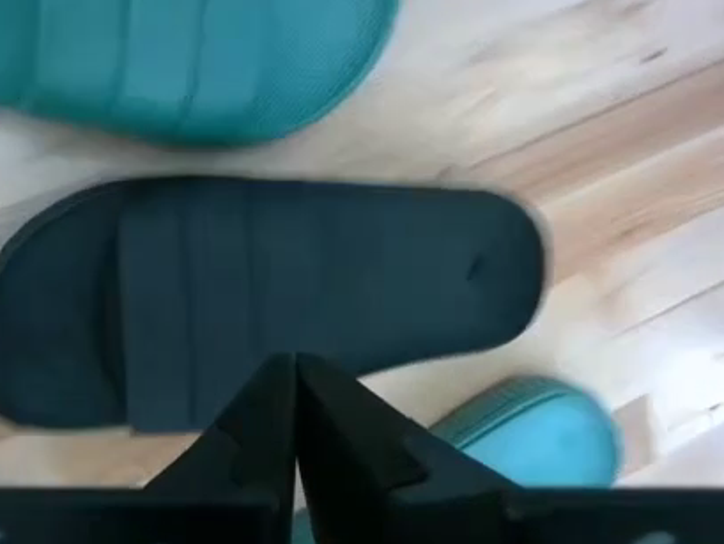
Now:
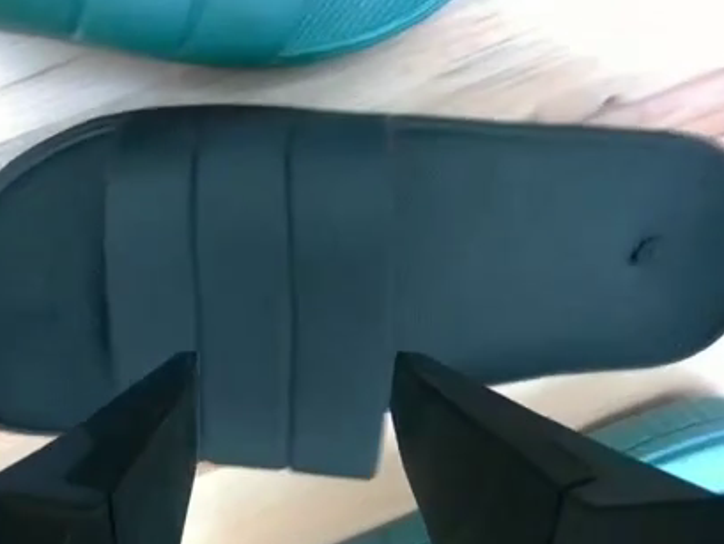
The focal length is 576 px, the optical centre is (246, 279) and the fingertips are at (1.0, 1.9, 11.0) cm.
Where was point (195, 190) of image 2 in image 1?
[185, 235]
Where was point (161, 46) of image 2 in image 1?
[160, 136]
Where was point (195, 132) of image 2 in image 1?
[180, 197]
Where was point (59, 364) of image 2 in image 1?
[72, 375]
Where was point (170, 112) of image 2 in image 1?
[159, 182]
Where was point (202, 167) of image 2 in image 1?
[189, 218]
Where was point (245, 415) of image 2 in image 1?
[223, 398]
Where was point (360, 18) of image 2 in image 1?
[288, 113]
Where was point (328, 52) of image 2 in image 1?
[266, 137]
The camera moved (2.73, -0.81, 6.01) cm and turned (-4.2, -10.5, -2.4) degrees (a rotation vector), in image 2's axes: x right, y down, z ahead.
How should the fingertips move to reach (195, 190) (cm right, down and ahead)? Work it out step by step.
Same point in image 1: (185, 235)
Lens distortion: small
With the camera's turn undone = (185, 235) rotated by (4.2, 10.5, 2.4) degrees = (294, 192)
Shift in x = 294 − 195 = 99 px
Pixels from centre = 294 − 246 = 48 px
Depth = (focal length × move right − pixels from centre × move ahead) ÷ shift = (576 × 2.73 − 48 × 6.01) ÷ 99 = (1572.48 − 288.48) ÷ 99 = 1284 ÷ 99 = 13.0 cm
Right of the camera = (x − centre x) × depth ÷ focal length = (195 − 246) × 13.0 ÷ 576 = -1.2 cm
Down from the camera = (y − centre y) × depth ÷ focal length = (190 − 279) × 13.0 ÷ 576 = -2.0 cm
From the fingertips = (right, down, depth) − fingertips = (-1.2, -2.0, 13.0) − (1.0, 1.9, 11.0) = (-2.2, -3.9, 2.0) cm
Is that point where the fingertips would close? no
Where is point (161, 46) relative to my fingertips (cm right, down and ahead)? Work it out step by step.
Same point in image 1: (160, 136)
Lens distortion: small
With the camera's turn undone = (160, 136) rotated by (4.2, 10.5, 2.4) degrees = (273, 90)
Shift in x = 273 − 161 = 112 px
Pixels from centre = 273 − 246 = 27 px
Depth = (focal length × move right − pixels from centre × move ahead) ÷ shift = (576 × 2.73 − 27 × 6.01) ÷ 112 = (1572.48 − 162.27) ÷ 112 = 1410.21 ÷ 112 = 12.6 cm
Right of the camera = (x − centre x) × depth ÷ focal length = (161 − 246) × 12.6 ÷ 576 = -1.9 cm
Down from the camera = (y − centre y) × depth ÷ focal length = (46 − 279) × 12.6 ÷ 576 = -5.1 cm
From the fingertips = (right, down, depth) − fingertips = (-1.9, -5.1, 12.6) − (1.0, 1.9, 11.0) = (-2.9, -7.0, 1.6) cm
Is that point where the fingertips would close? no
